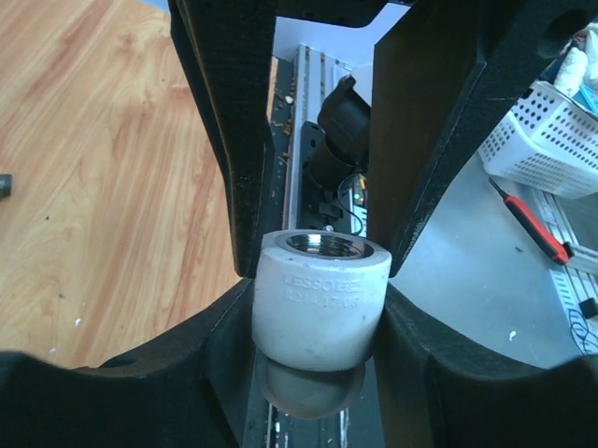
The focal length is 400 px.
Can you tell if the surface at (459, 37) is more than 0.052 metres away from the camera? Yes
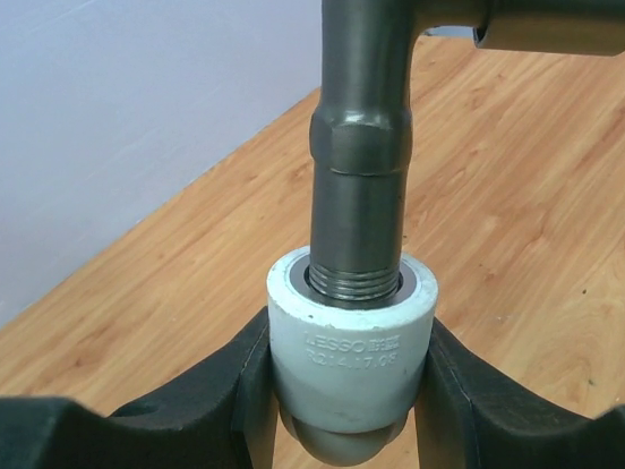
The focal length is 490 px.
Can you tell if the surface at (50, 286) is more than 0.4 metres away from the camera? Yes
